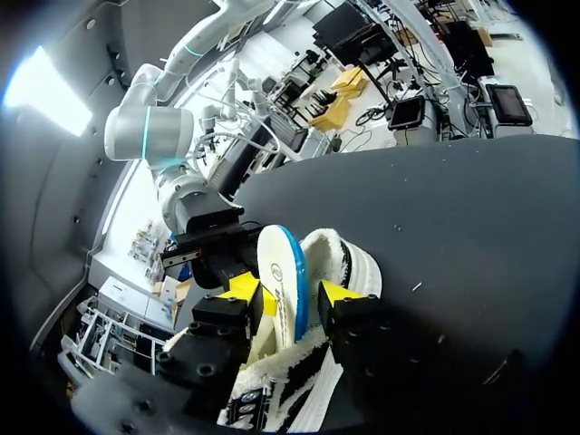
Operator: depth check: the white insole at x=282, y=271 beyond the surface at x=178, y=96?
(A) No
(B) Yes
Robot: (A)
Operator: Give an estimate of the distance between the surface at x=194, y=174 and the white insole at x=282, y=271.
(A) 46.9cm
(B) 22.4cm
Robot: (B)
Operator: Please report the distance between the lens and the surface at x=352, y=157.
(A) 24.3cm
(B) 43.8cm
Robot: (A)
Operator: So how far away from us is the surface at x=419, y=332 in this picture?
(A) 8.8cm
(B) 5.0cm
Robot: (A)
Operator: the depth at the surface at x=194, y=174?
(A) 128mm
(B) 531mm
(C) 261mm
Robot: (C)
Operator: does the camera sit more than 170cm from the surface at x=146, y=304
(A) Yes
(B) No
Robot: (A)
